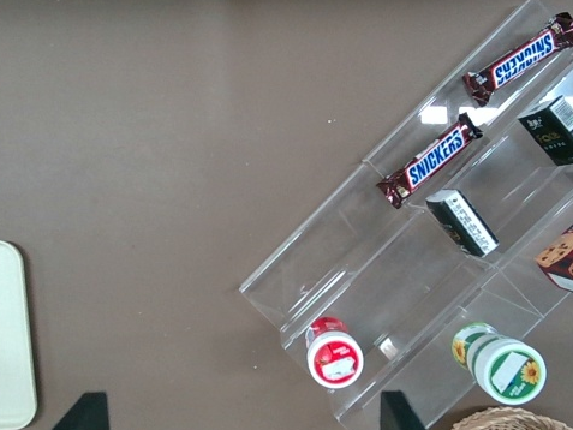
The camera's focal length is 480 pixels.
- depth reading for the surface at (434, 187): 24 inches
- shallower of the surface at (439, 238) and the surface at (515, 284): the surface at (515, 284)
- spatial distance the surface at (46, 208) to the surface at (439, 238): 20 inches
